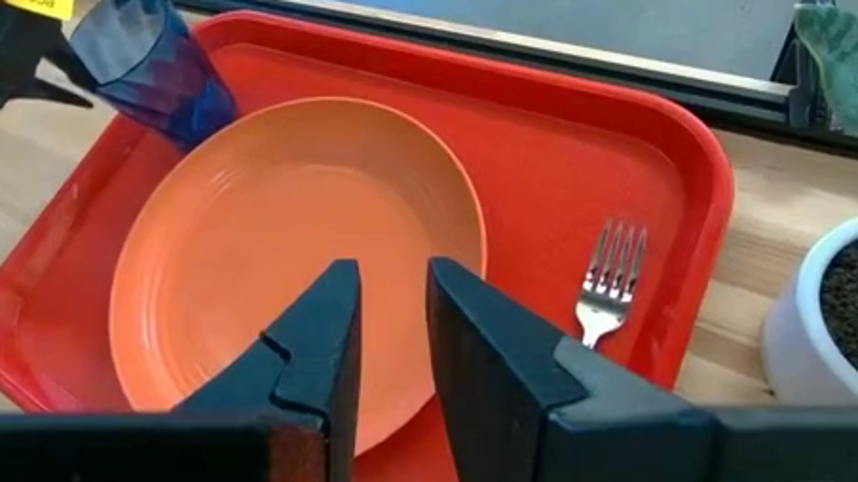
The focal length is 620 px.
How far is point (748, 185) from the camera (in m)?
0.355
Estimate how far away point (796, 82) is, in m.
0.357
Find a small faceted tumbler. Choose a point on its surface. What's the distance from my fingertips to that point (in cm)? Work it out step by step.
Where the fingertips would meet: pixel (399, 283), depth: about 10.9 cm
Small faceted tumbler: pixel (145, 59), depth: about 40.9 cm
Ahead = object depth - fingertip depth = 40.9 - 10.9 = 30.0 cm
Right of the fingertips: about -14.0 cm
Down from the fingertips: about -9.8 cm
Distance = sqrt(ahead^2 + right^2 + down^2) = sqrt(30.0^2 + (-14.0)^2 + (-9.8)^2) = 34.5 cm
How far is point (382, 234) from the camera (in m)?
0.407
